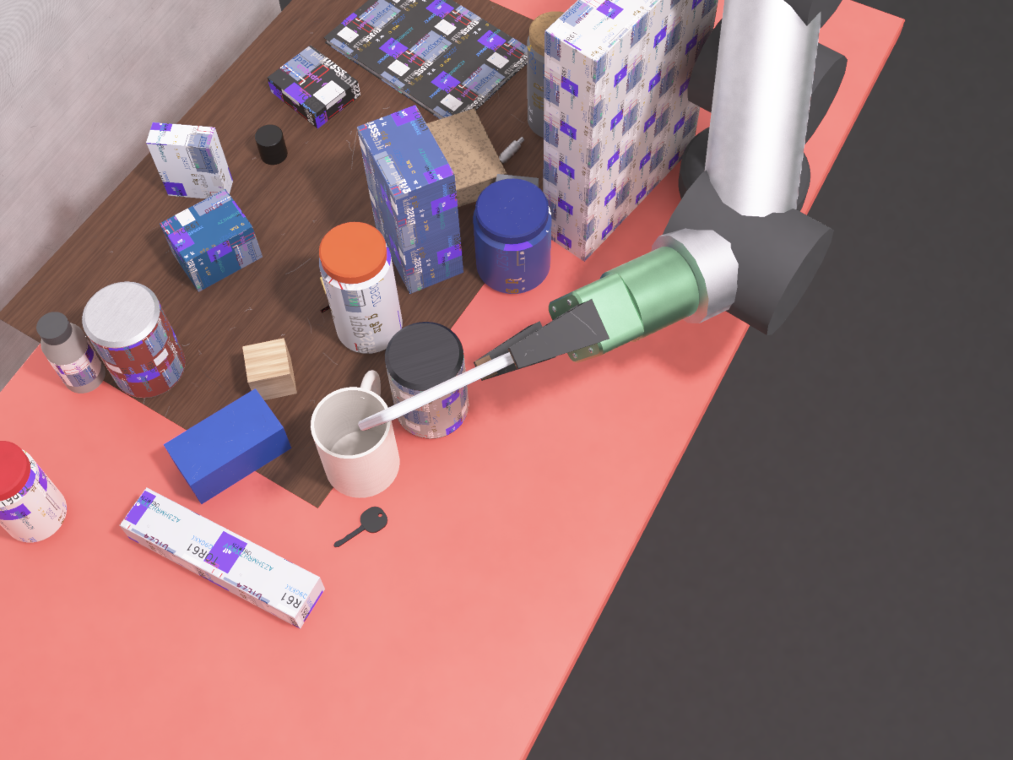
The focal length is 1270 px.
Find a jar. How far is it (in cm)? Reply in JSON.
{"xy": [360, 286], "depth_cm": 120.1}
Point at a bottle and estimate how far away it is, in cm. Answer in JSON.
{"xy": [70, 353], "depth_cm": 123.6}
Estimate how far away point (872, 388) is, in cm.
235.2
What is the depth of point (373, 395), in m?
1.188
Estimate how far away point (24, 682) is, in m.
1.157
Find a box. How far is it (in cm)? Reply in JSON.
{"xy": [314, 86], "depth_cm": 145.3}
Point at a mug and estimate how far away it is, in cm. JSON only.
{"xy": [350, 440], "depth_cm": 126.2}
